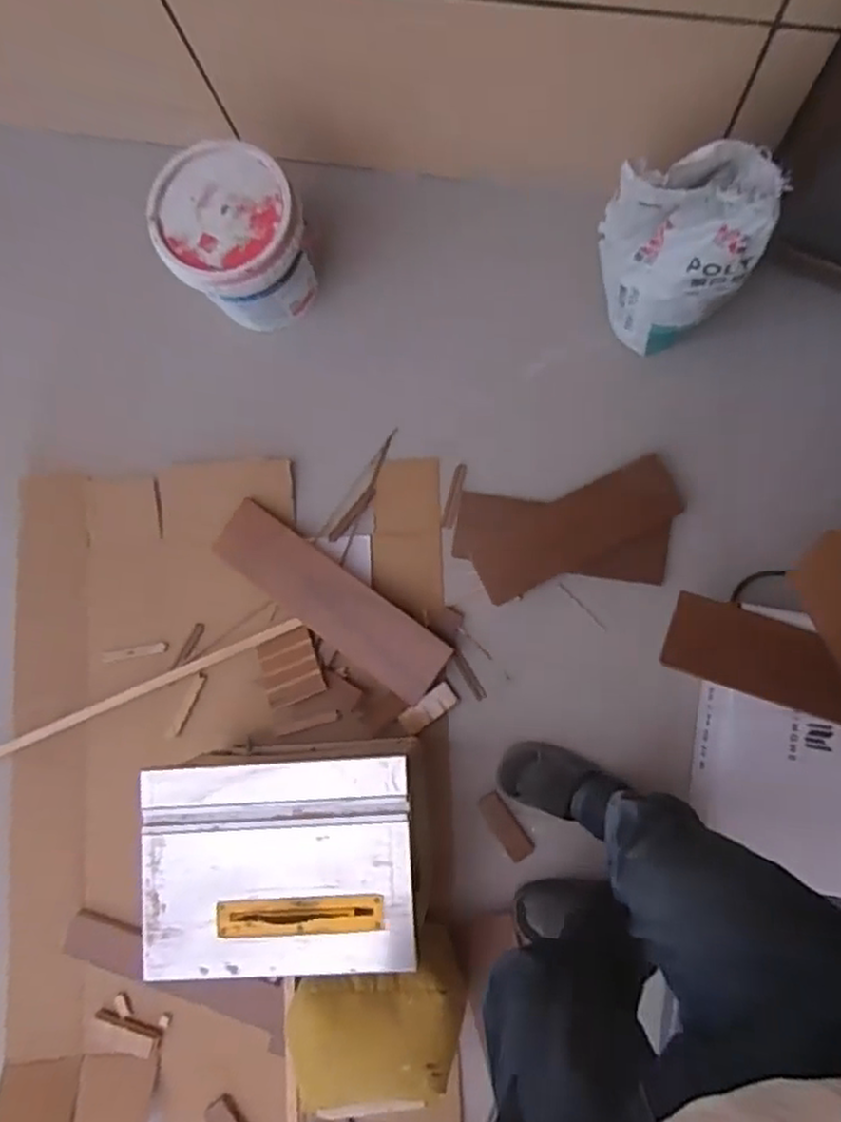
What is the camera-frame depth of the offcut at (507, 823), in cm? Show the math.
Edges: (483, 795), (527, 857)
Real size parallel to the image plane ≈ 13.9 cm
Apparent size = √((527 - 483)² + (857 - 795)²) = 76 px
Focal length ≈ 700 px
Depth = focal length × real size / apparent size = 700 × 13.9 / 76 = 128.0 cm
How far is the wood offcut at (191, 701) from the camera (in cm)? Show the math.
Edges: (202, 673), (172, 737)
Real size parallel to the image plane ≈ 13.5 cm
Apparent size = √((202 - 172)² + (737 - 673)²) = 71 px
Depth = focal length × real size / apparent size = 700 × 13.5 / 71 = 133.1 cm
